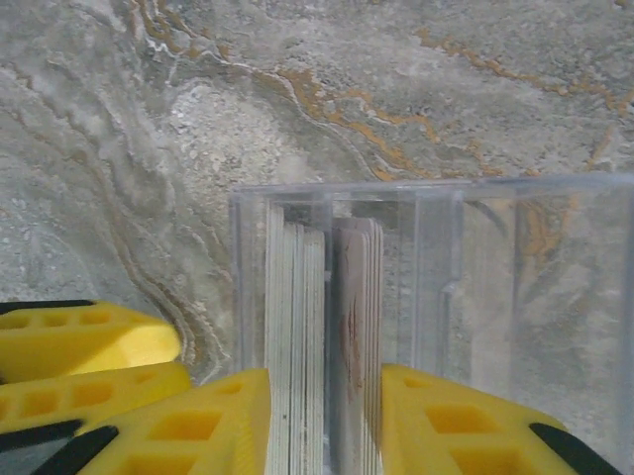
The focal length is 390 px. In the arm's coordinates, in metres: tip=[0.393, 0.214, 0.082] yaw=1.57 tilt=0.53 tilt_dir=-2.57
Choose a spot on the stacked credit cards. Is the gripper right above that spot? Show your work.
Stacked credit cards: pixel (297, 327)
Spot straight below the gripper: (328, 377)
Gap right in the image ≈ -0.008 m
Gap up in the image ≈ 0.013 m
Image right, in the arm's axes = (cos(yaw), sin(yaw)) = (cos(1.57), sin(1.57)) = (0.001, 1.000)
Image up, in the arm's axes = (-sin(yaw), cos(yaw)) = (-1.000, 0.001)
Move = gap right × image right + gap up × image up = -0.008 × (0.001, 1.000) + 0.013 × (-1.000, 0.001) = (-0.013, -0.008) m
Goal = tip + move = (0.393, 0.214) + (-0.013, -0.008) = (0.380, 0.206) m
Distance to move = √((-0.013)² + (-0.008)²) = 0.015 m
Lined up (within 0.02 m)? 0.015 < 0.02, so yes
